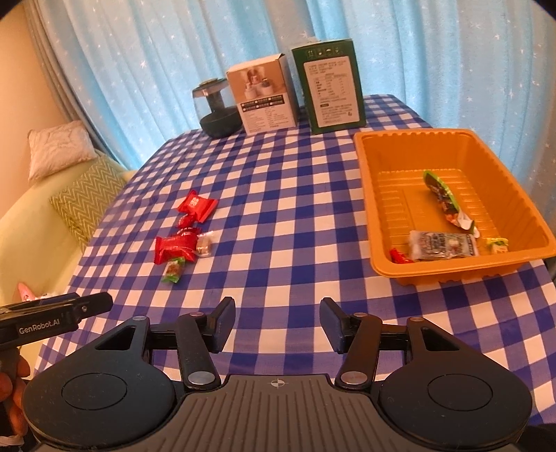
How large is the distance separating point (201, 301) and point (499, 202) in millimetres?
413

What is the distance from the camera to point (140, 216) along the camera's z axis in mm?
500

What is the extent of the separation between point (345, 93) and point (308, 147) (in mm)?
147

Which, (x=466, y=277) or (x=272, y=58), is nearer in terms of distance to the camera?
(x=466, y=277)

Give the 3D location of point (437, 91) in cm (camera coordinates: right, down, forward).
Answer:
(51.8, -48.2, 62.2)

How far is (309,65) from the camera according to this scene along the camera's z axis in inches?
16.99

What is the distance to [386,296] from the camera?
0.824ft

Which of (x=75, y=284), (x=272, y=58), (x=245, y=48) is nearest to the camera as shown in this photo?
(x=75, y=284)

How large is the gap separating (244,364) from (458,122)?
934mm

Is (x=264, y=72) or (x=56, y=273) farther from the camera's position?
(x=56, y=273)

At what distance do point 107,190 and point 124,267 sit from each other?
39.78 inches

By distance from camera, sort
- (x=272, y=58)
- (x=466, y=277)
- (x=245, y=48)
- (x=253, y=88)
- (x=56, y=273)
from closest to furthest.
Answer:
(x=466, y=277) → (x=272, y=58) → (x=253, y=88) → (x=245, y=48) → (x=56, y=273)

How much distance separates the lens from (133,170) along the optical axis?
1.39m

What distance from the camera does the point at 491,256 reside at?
0.17 metres

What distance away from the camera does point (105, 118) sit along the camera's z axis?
1.14 m

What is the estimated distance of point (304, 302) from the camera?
0.28 m

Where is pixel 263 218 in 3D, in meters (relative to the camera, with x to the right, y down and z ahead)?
(-0.020, -0.033, 0.391)

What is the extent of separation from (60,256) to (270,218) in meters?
1.31

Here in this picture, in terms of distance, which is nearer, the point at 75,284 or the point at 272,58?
the point at 75,284

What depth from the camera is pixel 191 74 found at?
851mm

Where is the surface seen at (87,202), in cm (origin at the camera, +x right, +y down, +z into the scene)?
(-95.7, -19.3, 105.4)

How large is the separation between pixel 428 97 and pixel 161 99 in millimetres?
1079

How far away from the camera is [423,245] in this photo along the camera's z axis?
0.25m
